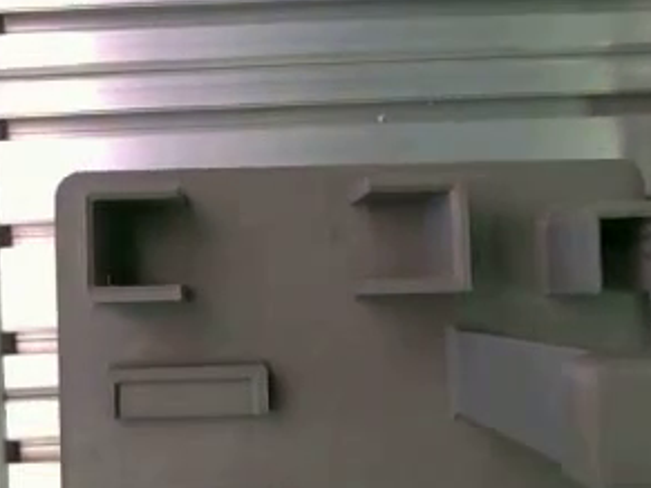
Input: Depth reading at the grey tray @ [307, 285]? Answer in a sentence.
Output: The distance from the camera to the grey tray @ [307, 285] is 32.5 cm.
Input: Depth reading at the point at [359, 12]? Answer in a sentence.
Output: The distance from the camera to the point at [359, 12] is 33.9 cm.
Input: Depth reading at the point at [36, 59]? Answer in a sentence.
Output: The distance from the camera to the point at [36, 59] is 32.5 cm.
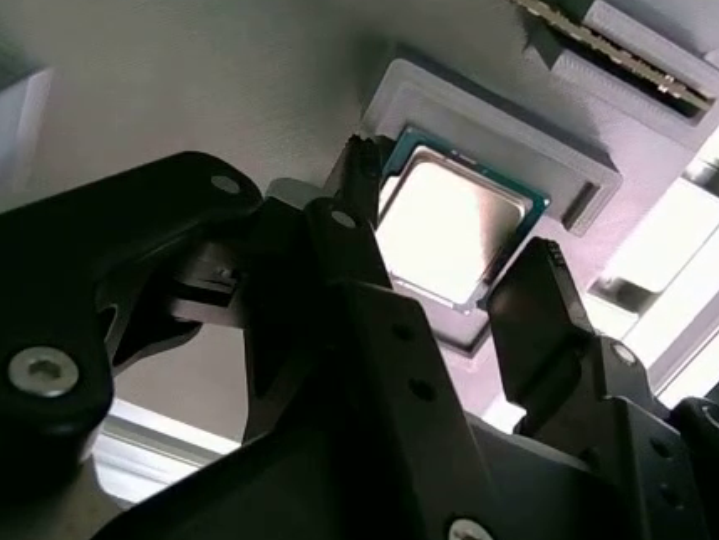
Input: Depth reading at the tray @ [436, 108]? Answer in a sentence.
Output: The distance from the camera to the tray @ [436, 108] is 14.0 cm.
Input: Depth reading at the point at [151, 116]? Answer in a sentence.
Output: The distance from the camera to the point at [151, 116] is 15.8 cm.
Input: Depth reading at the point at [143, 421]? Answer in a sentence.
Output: The distance from the camera to the point at [143, 421] is 22.3 cm.
